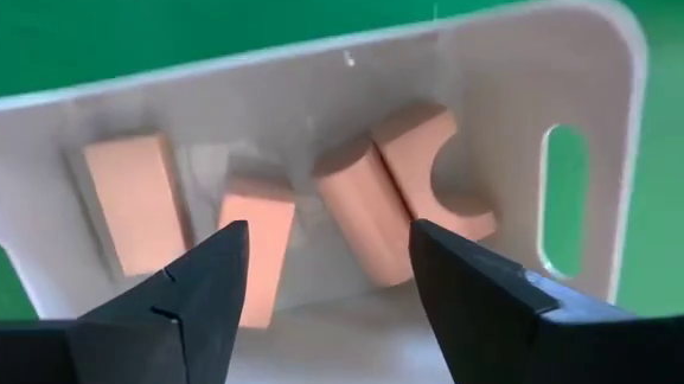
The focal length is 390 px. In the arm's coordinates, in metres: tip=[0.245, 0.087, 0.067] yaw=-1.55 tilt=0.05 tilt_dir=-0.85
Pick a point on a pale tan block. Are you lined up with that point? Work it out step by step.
Pale tan block: pixel (356, 187)
Where the gripper would land: (322, 174)
Offset right in the image ~ 0.014 m
Offset up in the image ~ -0.004 m
Image right, in the arm's axes = (cos(yaw), sin(yaw)) = (cos(-1.55), sin(-1.55)) = (0.021, -1.000)
Image up, in the arm's axes = (-sin(yaw), cos(yaw)) = (1.000, 0.021)
Move = offset right * image right + offset up * image up = 0.014 * (0.021, -1.000) + (-0.004) * (1.000, 0.021) = (-0.004, -0.014) m
Goal = tip + move = (0.245, 0.087) + (-0.004, -0.014) = (0.241, 0.073) m
Length of the move = sqrt((-0.004)**2 + (-0.014)**2) = 0.015 m
Lined up (within 0.02 m)? 0.015 < 0.02, so yes
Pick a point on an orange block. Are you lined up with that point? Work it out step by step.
Orange block: pixel (129, 164)
Where the gripper would land: (322, 174)
Offset right in the image ~ -0.081 m
Offset up in the image ~ 0.006 m
Image right, in the arm's axes = (cos(yaw), sin(yaw)) = (cos(-1.55), sin(-1.55)) = (0.021, -1.000)
Image up, in the arm's axes = (-sin(yaw), cos(yaw)) = (1.000, 0.021)
Move = offset right * image right + offset up * image up = -0.081 * (0.021, -1.000) + 0.006 * (1.000, 0.021) = (0.004, 0.081) m
Goal = tip + move = (0.245, 0.087) + (0.004, 0.081) = (0.249, 0.168) m
Length of the move = sqrt(0.004**2 + 0.081**2) = 0.081 m
Lined up (within 0.02 m)? 0.081 >= 0.02, so no
